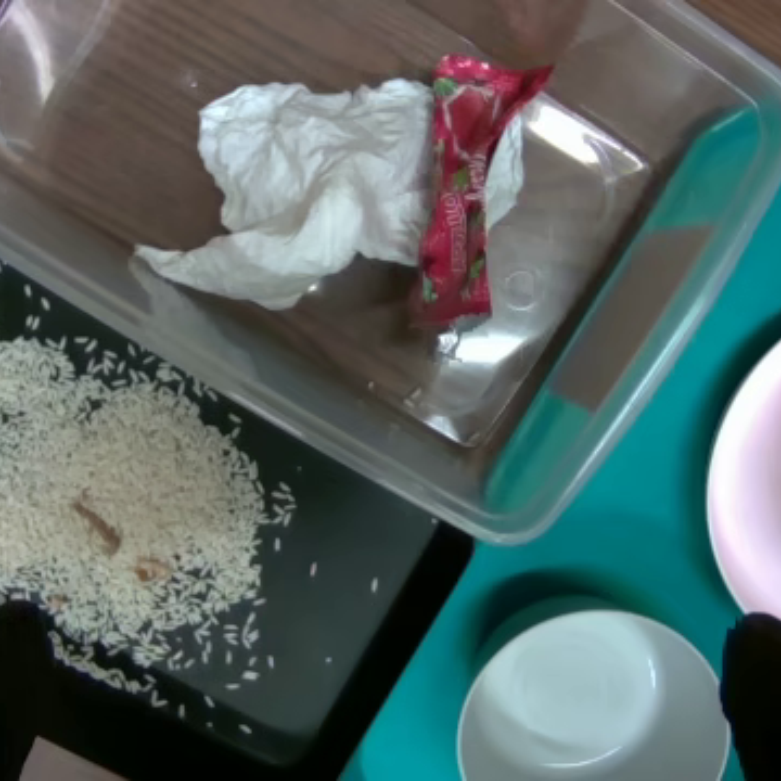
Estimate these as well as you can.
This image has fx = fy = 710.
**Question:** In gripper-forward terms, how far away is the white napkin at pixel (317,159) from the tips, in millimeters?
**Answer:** 228 millimetres

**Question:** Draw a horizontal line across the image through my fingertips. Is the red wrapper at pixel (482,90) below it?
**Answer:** no

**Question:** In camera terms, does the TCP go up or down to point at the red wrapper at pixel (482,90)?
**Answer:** up

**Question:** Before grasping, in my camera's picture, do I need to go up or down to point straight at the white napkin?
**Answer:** up

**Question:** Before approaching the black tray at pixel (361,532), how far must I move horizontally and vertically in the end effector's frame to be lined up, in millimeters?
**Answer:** left by 15 millimetres; down by 139 millimetres

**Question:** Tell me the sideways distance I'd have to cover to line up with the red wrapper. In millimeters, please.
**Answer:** right by 38 millimetres

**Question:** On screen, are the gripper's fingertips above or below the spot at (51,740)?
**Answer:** above

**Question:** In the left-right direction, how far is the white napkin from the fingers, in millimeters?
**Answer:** left by 30 millimetres

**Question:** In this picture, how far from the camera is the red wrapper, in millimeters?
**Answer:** 295 millimetres

